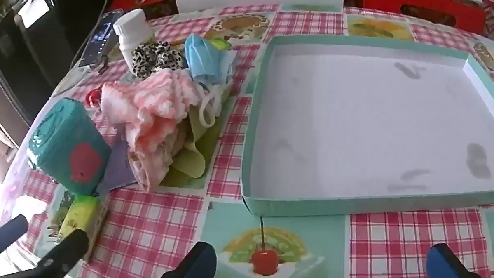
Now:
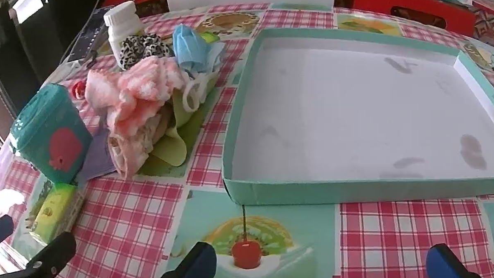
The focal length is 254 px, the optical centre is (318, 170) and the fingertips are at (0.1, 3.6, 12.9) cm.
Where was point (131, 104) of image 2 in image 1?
[149, 122]
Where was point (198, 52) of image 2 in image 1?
[211, 64]
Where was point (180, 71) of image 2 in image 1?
[195, 85]
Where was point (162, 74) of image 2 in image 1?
[177, 90]
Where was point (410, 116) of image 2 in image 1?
[418, 125]
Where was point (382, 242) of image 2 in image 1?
[388, 251]
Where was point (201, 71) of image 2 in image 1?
[215, 83]
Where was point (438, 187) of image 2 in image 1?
[442, 199]
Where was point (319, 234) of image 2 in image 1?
[330, 244]
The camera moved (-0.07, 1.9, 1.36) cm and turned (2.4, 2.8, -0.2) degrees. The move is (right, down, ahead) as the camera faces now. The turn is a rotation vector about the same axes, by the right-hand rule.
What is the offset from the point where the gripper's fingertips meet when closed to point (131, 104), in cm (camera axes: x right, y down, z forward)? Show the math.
Match in image 1: (149, 122)
Lens distortion: too large to triangulate
Estimated depth: about 15.3 cm
Right of the camera: about -14.7 cm
Down from the camera: about -5.1 cm
Offset = (right, down, depth) - fingertips = (-14.7, -5.1, 15.3) - (0.1, 3.6, 12.9) = (-14.8, -8.7, 2.4) cm
Is that point where the fingertips would close? no
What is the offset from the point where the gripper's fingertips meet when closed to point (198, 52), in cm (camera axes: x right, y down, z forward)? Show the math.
Match in image 1: (211, 64)
Lens distortion: too large to triangulate
Estimated depth: about 22.6 cm
Right of the camera: about -12.7 cm
Down from the camera: about -12.5 cm
Offset = (right, down, depth) - fingertips = (-12.7, -12.5, 22.6) - (0.1, 3.6, 12.9) = (-12.8, -16.1, 9.7) cm
Is that point where the fingertips would close? no
